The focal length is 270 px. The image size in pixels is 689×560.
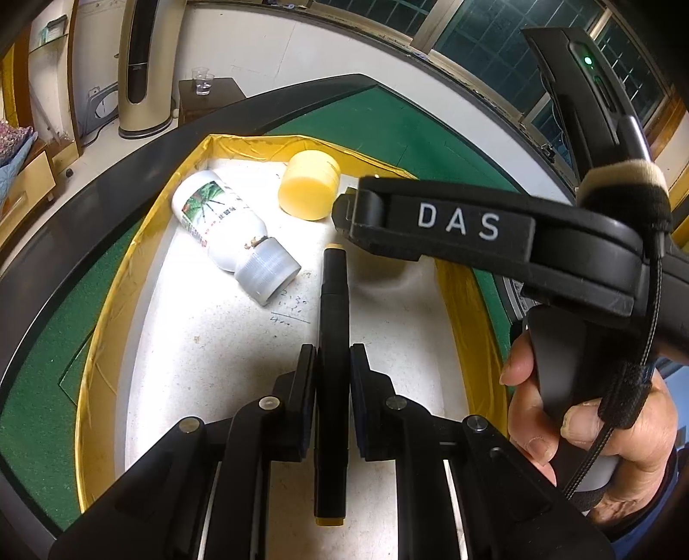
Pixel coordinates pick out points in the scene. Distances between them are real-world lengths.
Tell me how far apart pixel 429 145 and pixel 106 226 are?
441mm

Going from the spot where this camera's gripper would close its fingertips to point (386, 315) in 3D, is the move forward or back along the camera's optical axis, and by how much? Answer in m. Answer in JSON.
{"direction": "forward", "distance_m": 0.033}

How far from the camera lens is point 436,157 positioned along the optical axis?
0.357 m

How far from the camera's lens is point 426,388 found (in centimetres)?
14.8

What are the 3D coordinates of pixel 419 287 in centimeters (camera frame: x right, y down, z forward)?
(6.4, 0.3, 18.6)

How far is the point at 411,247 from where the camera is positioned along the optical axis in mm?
66

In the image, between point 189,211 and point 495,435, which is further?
point 189,211

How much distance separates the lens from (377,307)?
0.539 feet

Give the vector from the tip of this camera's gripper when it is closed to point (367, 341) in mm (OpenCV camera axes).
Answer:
(21, -1, 19)

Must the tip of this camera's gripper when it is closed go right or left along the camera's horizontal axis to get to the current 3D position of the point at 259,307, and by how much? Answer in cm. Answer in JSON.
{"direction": "left", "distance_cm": 3.8}

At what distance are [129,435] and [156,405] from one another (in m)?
0.022

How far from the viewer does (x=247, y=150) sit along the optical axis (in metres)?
0.162

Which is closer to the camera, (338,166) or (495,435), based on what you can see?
(495,435)

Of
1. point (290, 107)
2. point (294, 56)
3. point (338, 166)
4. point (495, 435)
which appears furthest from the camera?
point (294, 56)

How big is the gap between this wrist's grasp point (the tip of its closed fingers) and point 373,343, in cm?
3.2

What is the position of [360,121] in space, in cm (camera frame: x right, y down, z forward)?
(4.0, -22.7, 32.2)

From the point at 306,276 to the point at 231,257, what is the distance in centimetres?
5.0

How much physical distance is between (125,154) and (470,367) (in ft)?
5.621

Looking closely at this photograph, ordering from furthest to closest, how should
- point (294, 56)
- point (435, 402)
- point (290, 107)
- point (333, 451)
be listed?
1. point (294, 56)
2. point (290, 107)
3. point (435, 402)
4. point (333, 451)

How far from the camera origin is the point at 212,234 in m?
0.119

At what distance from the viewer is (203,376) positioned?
0.354ft

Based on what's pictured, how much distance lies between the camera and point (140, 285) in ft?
0.331

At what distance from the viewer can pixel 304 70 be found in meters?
1.006

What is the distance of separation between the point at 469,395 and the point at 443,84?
1.266 metres

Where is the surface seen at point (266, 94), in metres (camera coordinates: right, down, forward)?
(-0.083, -0.239, 0.268)

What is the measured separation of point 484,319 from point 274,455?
13.3 cm

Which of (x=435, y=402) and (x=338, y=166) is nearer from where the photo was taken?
(x=435, y=402)
